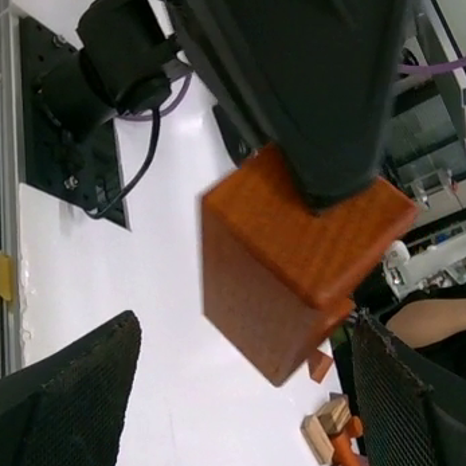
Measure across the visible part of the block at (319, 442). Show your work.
Physical size ≈ 6.9 cm
Opposite edges: (306, 418), (330, 462)
Size in pixels = √((330 - 306)² + (462 - 418)²) = 50 px
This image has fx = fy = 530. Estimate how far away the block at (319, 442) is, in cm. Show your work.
Distance = focal length × physical size / size in pixels = 530 × 6.9 / 50 = 73.1 cm
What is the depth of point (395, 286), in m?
1.048
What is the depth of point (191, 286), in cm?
58.9
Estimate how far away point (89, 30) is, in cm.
41.3
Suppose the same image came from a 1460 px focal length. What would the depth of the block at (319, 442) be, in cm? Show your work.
Distance = focal length × physical size / size in pixels = 1460 × 6.9 / 50 = 201.5 cm
